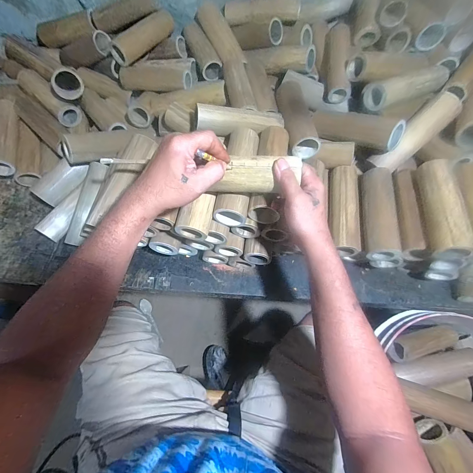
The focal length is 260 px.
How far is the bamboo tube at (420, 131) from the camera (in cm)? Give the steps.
Endpoints: (377, 167), (454, 94)
True size ≈ 21.4 cm
Apparent size = sqrt((454 - 377)^2 + (167 - 94)^2) = 106 px
Distance = focal length * true size / apparent size = 260 * 21.4 / 106 = 52.5 cm
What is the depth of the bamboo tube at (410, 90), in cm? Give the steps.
Endpoints: (361, 101), (448, 77)
True size ≈ 18.3 cm
Apparent size = sqrt((448 - 361)^2 + (101 - 77)^2) = 90 px
Distance = focal length * true size / apparent size = 260 * 18.3 / 90 = 52.9 cm
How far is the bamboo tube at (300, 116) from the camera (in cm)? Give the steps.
Endpoints: (286, 81), (308, 159)
True size ≈ 16.6 cm
Apparent size = sqrt((308 - 286)^2 + (159 - 81)^2) = 81 px
Distance = focal length * true size / apparent size = 260 * 16.6 / 81 = 53.3 cm
